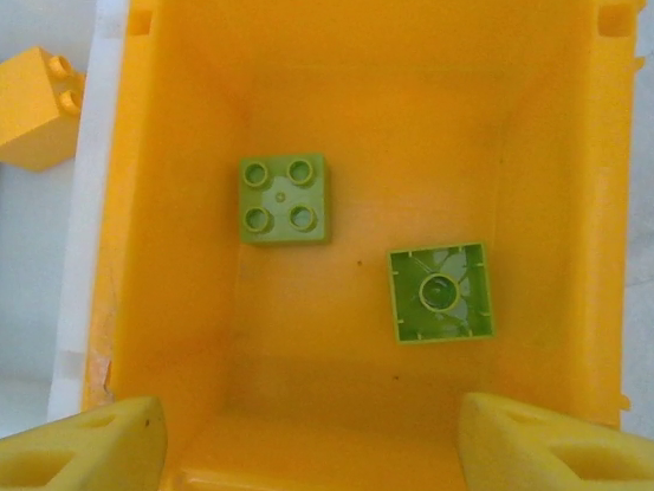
(1) Where is the stray green brick at (282, 188) left-right relative to the gripper fingers, and how far? I need it in centimetres. Answer in a sentence.
Solution: The horizontal offset in the image from the tool tip to the stray green brick at (282, 188) is 0.9 centimetres left.
(2) What's the hand-relative offset to the orange-yellow bin at (458, 89)? I need it in centimetres. Answer in a sentence.
Solution: The hand-frame displacement from the fingertips to the orange-yellow bin at (458, 89) is 5.8 centimetres right, 4.8 centimetres up and 11.7 centimetres forward.
(3) how far forward must the claw go to be level with the green lego at (440, 284)
I need it in centimetres. Answer in a sentence.
Solution: The gripper's remaining advance to be level with the green lego at (440, 284) is 6.6 centimetres.
(4) Is the gripper more to the left than the green lego at (440, 284) is?
Solution: yes
(5) How far in the gripper's pointing direction does the stray green brick at (282, 188) lie beyond the fingertips? I need it in centimetres. Answer in a sentence.
Solution: In the pointing direction, the distance still to close between the jaws and the stray green brick at (282, 188) is 9.0 centimetres.
